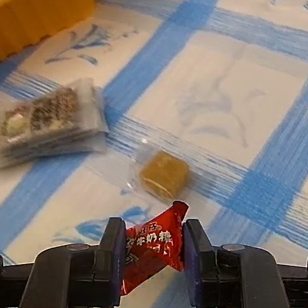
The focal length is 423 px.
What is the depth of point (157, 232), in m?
0.138
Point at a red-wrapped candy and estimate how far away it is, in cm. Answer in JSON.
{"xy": [151, 245], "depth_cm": 13.6}
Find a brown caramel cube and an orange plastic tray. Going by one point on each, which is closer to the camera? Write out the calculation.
Brown caramel cube: pixel (166, 175), depth ≈ 21.2 cm
Orange plastic tray: pixel (20, 32), depth ≈ 31.4 cm
Compare the depths: 21.2 < 31.4
Closer: brown caramel cube
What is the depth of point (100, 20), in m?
0.333
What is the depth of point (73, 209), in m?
0.227
